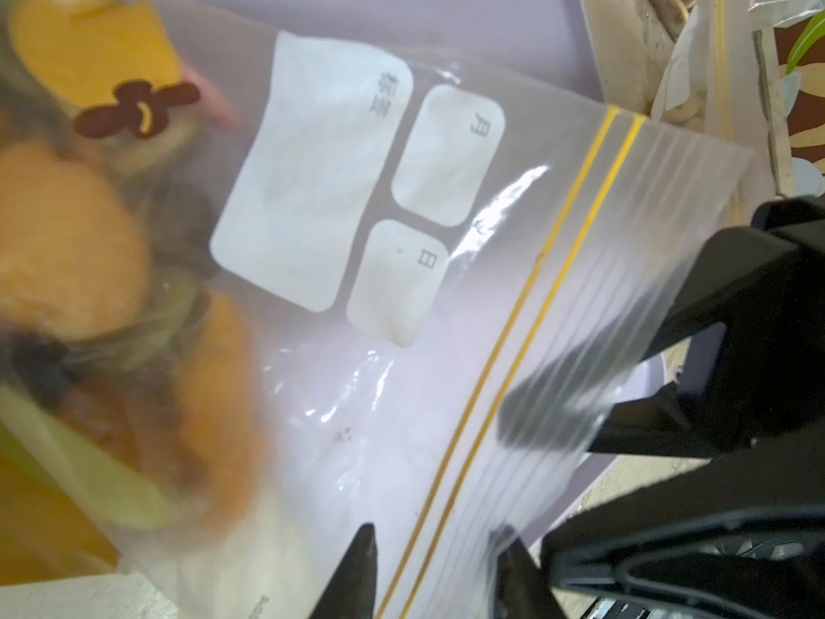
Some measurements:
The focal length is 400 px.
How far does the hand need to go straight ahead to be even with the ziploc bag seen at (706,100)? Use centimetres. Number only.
22.2
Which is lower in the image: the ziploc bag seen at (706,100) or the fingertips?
the fingertips
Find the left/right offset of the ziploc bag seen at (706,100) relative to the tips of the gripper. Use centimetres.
right 17.1
